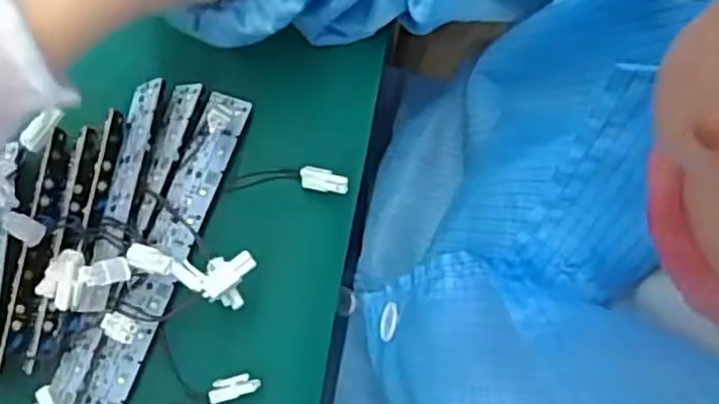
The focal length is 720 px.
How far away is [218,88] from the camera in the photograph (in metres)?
0.393

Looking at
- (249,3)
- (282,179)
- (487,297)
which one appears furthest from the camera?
(282,179)

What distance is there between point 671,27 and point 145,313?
0.262 meters

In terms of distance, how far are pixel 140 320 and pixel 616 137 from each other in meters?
0.235

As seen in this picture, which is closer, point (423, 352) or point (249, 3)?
point (423, 352)

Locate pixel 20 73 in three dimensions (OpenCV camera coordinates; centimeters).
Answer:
(-11.5, -4.4, 23.1)

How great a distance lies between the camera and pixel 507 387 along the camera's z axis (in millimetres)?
280

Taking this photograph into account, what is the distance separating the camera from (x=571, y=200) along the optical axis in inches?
10.91

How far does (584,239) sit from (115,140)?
0.234 m

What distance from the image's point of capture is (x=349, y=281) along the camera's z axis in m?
0.466

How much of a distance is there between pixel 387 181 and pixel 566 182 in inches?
8.55

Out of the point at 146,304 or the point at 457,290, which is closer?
the point at 457,290

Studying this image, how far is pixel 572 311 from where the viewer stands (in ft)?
0.810

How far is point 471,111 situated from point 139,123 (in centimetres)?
19.5

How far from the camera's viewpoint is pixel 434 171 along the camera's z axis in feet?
1.569

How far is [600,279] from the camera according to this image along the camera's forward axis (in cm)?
28.0

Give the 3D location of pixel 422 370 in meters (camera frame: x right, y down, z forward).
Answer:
(0.025, 0.072, 0.312)

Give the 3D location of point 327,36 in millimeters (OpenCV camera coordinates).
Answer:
(-20, -92, 407)

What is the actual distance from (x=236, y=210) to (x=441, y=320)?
0.134 metres

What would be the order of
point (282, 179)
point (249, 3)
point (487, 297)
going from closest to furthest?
point (487, 297)
point (249, 3)
point (282, 179)

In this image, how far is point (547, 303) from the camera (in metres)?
0.250

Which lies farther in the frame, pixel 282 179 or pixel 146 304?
pixel 282 179

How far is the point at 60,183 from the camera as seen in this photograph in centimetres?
36.4
